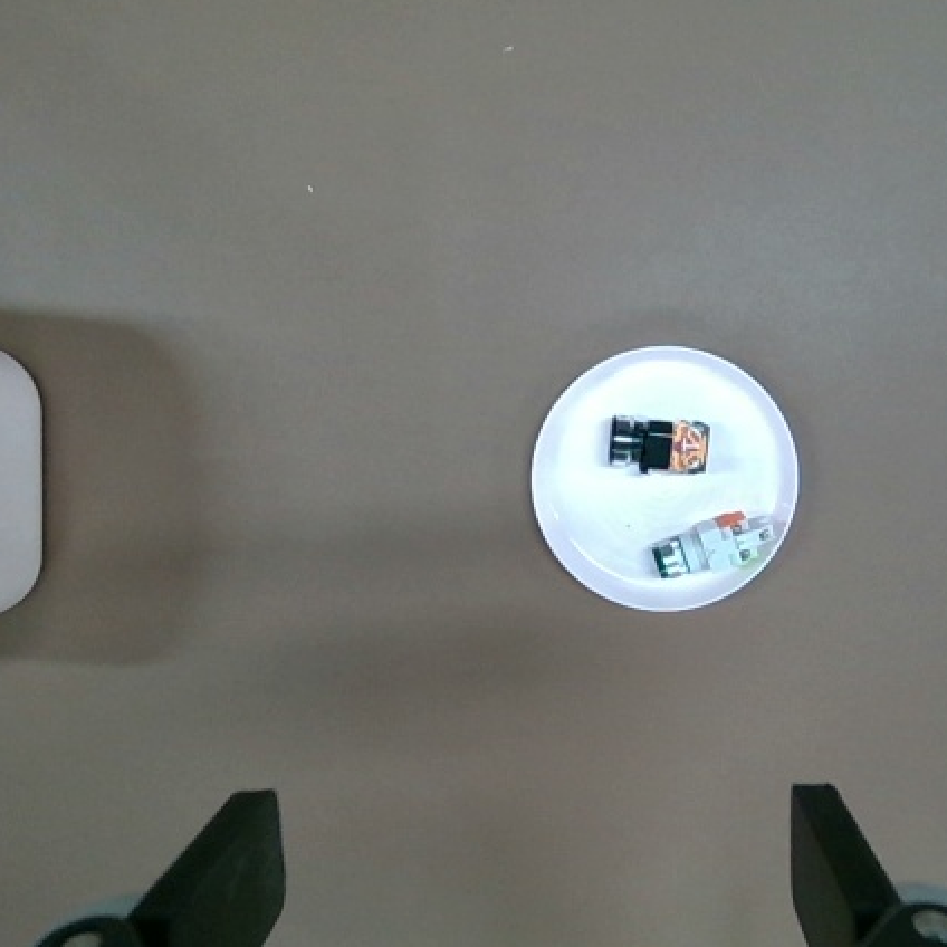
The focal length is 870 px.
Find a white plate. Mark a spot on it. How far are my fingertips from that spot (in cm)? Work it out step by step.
Where the fingertips would meet: pixel (535, 802), depth ≈ 16.4 cm
White plate: pixel (610, 534), depth ≈ 62.0 cm
Forward = object depth − fingertip depth = 62.0 − 16.4 = 45.6 cm
Right of the fingertips ≈ 2.4 cm
Down from the fingertips ≈ -2.6 cm
Total distance = √(forward² + right² + down²) = √(45.6² + 2.4² + (-2.6)²) = 45.7 cm
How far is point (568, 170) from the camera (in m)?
0.595
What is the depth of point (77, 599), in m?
0.646
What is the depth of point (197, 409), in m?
0.625
